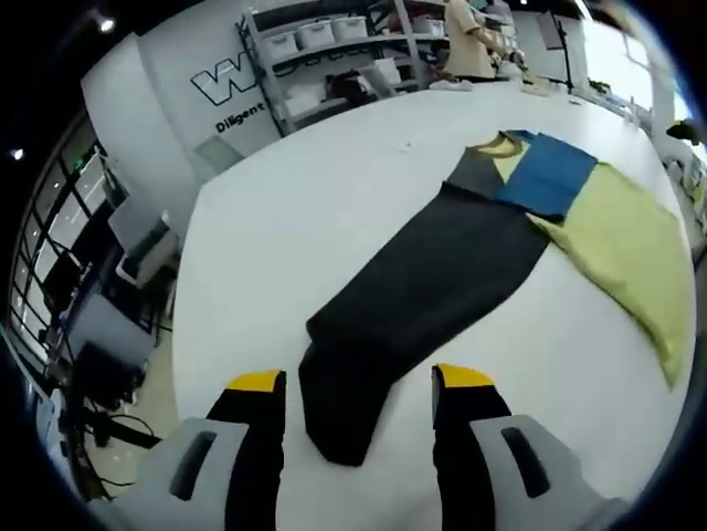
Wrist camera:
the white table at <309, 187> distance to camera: 37.4 centimetres.
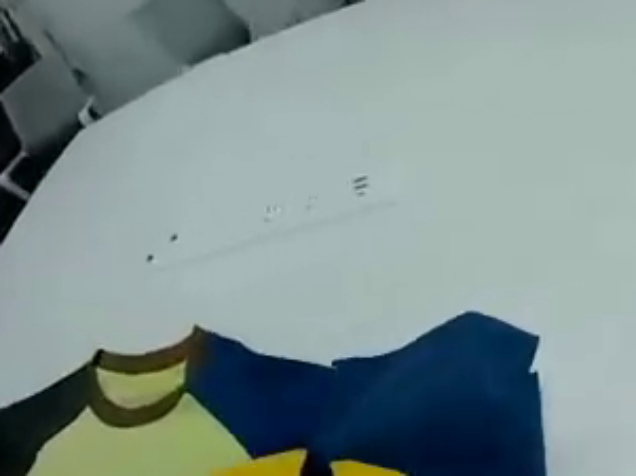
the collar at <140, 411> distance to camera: 30.0 centimetres.
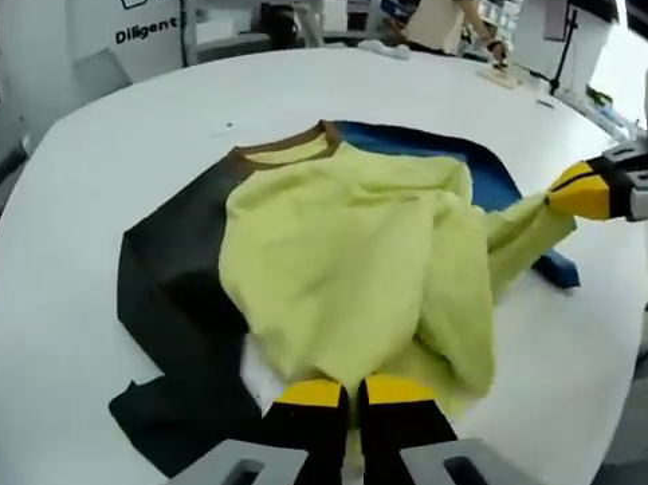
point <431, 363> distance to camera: 14.9 centimetres.
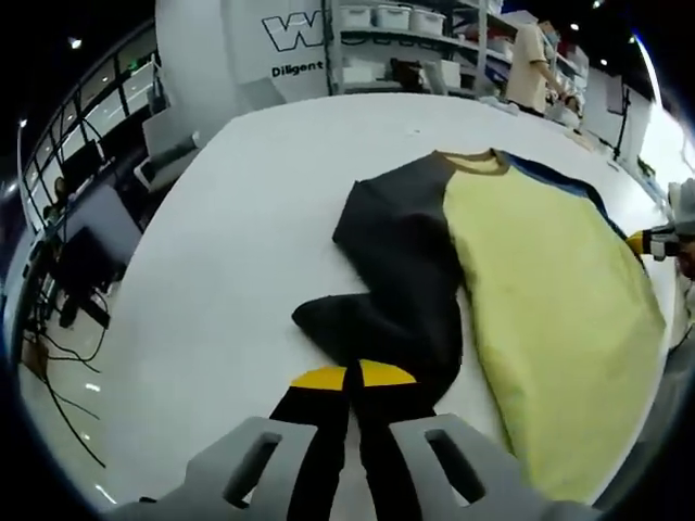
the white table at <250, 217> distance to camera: 22.9 centimetres.
